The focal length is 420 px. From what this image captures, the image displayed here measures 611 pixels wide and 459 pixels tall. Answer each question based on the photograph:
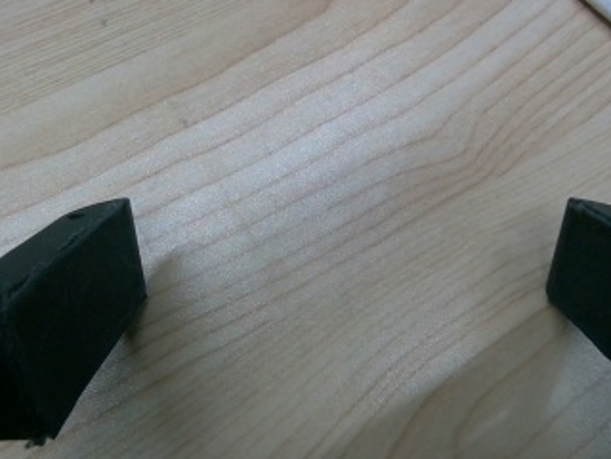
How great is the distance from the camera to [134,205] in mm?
102

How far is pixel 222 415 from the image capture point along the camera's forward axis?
8.6 cm

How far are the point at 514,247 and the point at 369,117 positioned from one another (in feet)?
0.16

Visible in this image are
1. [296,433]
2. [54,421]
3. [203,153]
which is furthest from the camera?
[203,153]

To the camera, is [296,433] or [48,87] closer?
[296,433]

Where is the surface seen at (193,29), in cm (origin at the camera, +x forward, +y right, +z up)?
(12.4, -3.3, 5.9)

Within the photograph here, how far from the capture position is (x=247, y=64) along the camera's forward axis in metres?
0.12

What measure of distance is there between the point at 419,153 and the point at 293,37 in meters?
0.05

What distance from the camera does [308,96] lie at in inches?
4.51

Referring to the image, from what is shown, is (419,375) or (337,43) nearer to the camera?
(419,375)

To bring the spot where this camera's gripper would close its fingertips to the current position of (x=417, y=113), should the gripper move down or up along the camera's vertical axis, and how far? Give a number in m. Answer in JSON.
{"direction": "up", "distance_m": 0.027}

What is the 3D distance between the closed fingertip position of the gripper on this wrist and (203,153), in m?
0.04

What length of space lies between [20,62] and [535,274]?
14.9 cm

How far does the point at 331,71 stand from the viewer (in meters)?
0.12

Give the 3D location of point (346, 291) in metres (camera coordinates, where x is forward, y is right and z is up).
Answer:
(0.095, 0.010, -0.014)

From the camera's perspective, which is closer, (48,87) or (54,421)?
(54,421)

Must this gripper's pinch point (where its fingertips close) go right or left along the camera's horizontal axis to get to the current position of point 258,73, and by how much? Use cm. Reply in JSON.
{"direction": "left", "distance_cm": 2.2}

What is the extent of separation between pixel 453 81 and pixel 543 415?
8.8 cm

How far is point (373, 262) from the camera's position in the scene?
0.10 m

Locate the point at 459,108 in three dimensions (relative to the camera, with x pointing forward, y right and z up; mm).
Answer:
(113, 43, 34)

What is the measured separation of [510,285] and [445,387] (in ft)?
0.09

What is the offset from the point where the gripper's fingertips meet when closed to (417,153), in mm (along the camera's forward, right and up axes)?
(0, 21, 15)

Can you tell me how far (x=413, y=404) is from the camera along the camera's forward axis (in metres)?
0.09

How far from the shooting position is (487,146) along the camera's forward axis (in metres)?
0.11

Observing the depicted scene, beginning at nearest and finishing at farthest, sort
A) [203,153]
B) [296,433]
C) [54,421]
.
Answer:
1. [54,421]
2. [296,433]
3. [203,153]

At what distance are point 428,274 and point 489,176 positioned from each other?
32 mm

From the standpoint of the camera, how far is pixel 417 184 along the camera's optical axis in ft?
0.34
